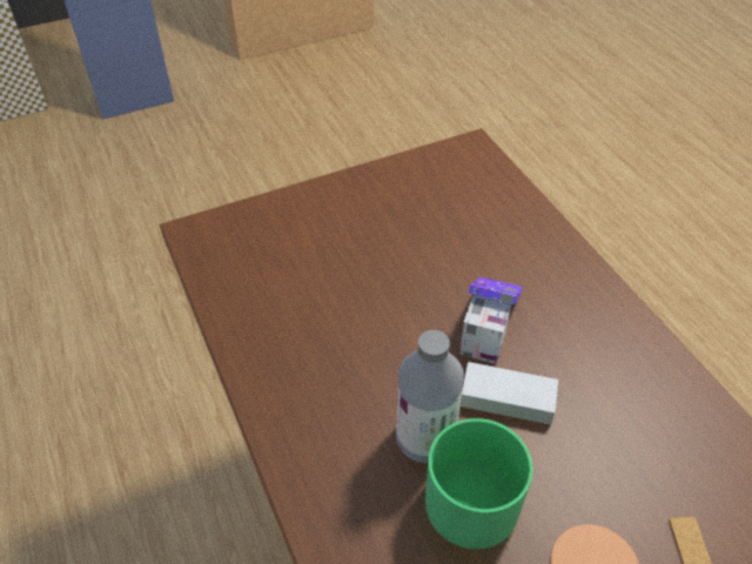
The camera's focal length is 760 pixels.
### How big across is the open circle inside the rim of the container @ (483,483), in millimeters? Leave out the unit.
96

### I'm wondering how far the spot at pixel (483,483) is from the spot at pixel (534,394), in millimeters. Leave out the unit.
121

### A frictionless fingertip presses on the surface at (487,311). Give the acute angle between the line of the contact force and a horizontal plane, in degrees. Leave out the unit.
90

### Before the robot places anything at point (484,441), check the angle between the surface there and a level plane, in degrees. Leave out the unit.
90

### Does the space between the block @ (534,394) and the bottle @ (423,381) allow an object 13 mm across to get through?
yes

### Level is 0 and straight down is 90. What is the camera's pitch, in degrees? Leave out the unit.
48

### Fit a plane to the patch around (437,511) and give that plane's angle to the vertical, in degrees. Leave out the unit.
1

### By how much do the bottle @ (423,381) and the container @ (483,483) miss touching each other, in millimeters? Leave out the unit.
9

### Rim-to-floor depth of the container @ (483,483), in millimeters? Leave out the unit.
82

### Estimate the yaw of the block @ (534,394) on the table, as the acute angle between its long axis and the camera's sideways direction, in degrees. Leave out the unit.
14

